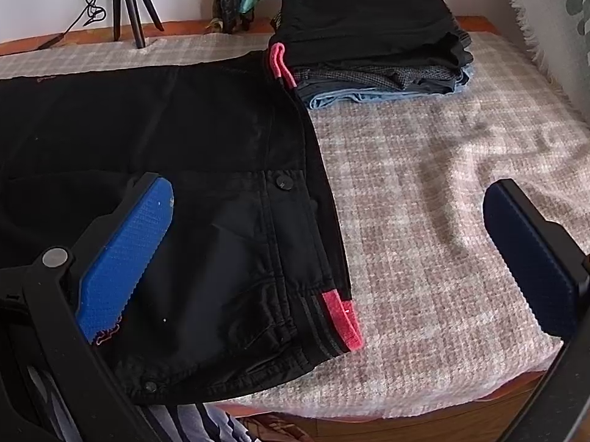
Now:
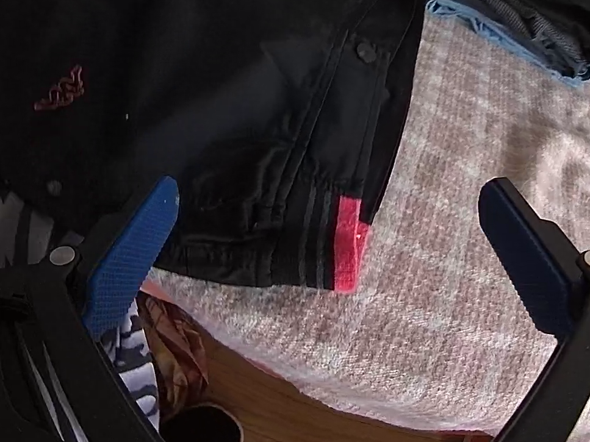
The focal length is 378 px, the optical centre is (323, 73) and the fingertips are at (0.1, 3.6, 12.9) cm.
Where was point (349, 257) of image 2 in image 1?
[347, 327]
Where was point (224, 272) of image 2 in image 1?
[282, 376]
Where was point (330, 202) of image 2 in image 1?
[318, 301]
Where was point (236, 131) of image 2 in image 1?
[233, 290]
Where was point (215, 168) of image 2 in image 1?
[236, 319]
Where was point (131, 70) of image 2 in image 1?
[142, 287]
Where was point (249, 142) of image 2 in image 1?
[245, 292]
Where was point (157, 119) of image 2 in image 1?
[181, 310]
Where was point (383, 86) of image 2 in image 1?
[309, 199]
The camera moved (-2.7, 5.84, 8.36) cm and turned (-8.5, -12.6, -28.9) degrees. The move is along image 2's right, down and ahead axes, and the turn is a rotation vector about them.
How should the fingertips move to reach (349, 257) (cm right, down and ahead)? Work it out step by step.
In image 1: (347, 327)
Lens distortion: too large to triangulate
Estimated depth ≈ 16.4 cm
Right of the camera ≈ 1.2 cm
Down from the camera ≈ 8.8 cm
From the fingertips = (right, down, depth) - fingertips = (1.2, 8.8, 16.4) - (0.1, 3.6, 12.9) = (1.1, 5.2, 3.5) cm
Is that point where the fingertips would close? no
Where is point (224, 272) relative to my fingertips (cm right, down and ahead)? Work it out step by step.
In image 1: (282, 376)
Lens distortion: too large to triangulate
Estimated depth ≈ 15.3 cm
Right of the camera ≈ -4.6 cm
Down from the camera ≈ 9.2 cm
From the fingertips = (right, down, depth) - fingertips = (-4.6, 9.2, 15.3) - (0.1, 3.6, 12.9) = (-4.7, 5.6, 2.4) cm
Is that point where the fingertips would close? no
